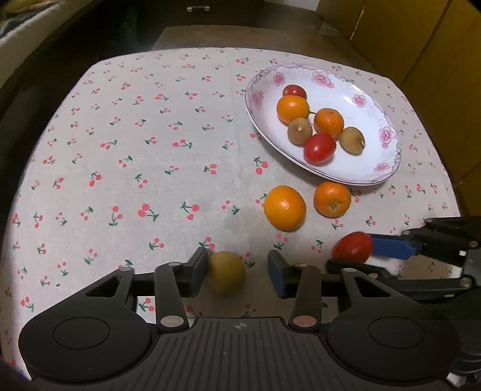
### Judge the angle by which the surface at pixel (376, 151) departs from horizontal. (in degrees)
35

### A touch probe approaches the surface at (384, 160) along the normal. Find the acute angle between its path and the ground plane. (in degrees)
37

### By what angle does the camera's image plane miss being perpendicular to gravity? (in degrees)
28

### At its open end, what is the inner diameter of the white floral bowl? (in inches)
6.9

